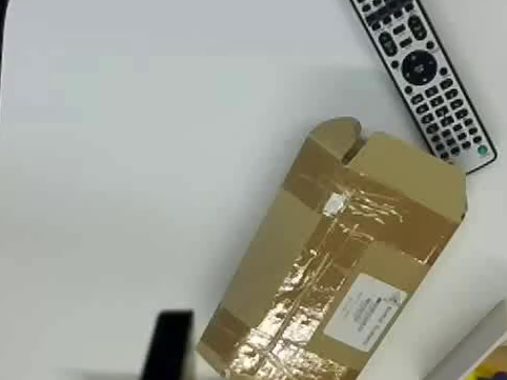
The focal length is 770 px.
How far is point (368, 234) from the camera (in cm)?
67.4
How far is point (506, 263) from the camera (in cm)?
73.9
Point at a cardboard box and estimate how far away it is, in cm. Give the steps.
Position in the image: (364, 216)
Opposite edges: (258, 232), (403, 310)
Span in the image = sqrt((403 - 258)^2 + (310 - 232)^2) = 165 px
Physical span ≈ 15.3 cm
Distance from the camera = focal length * physical span / span in the image = 770 * 15.3 / 165 = 71.4 cm
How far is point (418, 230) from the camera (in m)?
0.671
